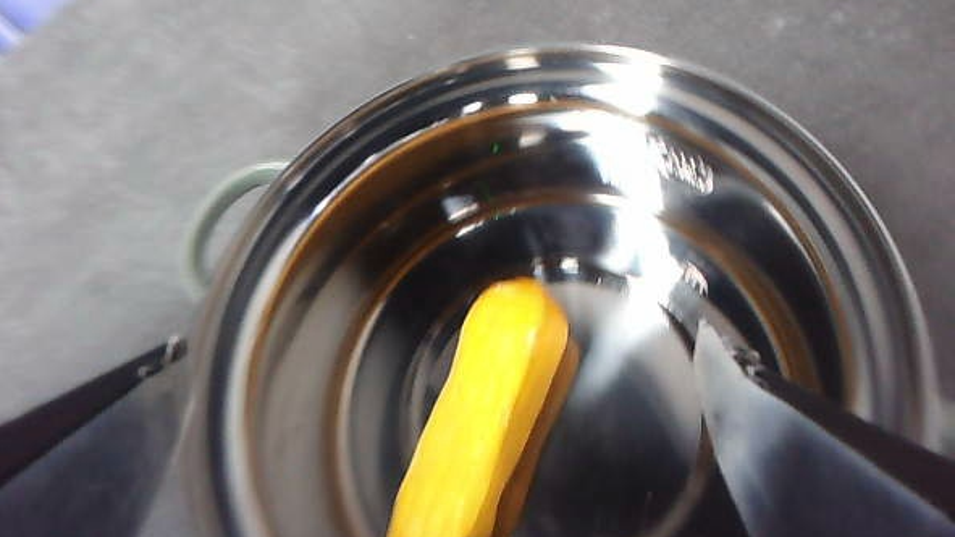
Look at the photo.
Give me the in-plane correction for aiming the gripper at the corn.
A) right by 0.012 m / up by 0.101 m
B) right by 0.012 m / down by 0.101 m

B

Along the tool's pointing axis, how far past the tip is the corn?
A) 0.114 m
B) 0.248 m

A

